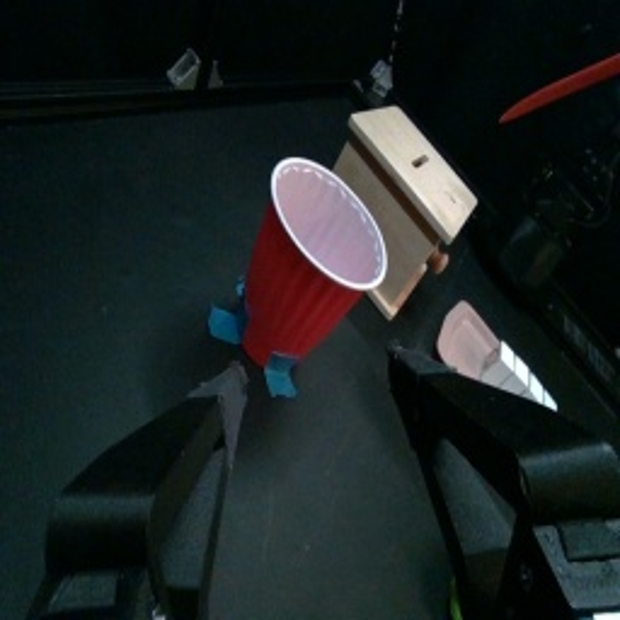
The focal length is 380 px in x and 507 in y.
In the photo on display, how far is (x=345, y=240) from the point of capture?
32.8 centimetres

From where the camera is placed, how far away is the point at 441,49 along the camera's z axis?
87.9 centimetres

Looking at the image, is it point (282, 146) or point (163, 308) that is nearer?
point (163, 308)

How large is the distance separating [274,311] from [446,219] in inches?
9.18

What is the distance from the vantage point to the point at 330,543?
0.28 meters

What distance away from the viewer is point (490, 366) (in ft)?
1.66

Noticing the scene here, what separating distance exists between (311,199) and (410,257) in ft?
0.53

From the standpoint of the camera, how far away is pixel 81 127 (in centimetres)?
36.2

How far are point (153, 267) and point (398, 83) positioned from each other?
83.9cm

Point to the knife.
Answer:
[570, 90]

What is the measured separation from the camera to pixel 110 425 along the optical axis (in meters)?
0.25

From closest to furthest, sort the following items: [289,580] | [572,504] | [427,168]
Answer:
[572,504]
[289,580]
[427,168]

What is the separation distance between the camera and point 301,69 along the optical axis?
0.65m

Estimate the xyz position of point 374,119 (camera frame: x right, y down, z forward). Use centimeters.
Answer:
(7.7, -17.6, 45.8)

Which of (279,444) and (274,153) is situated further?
(274,153)

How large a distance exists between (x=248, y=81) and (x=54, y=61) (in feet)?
0.84

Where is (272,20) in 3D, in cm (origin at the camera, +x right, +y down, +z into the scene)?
(-5.4, -31.2, 53.4)

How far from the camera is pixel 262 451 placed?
0.29m
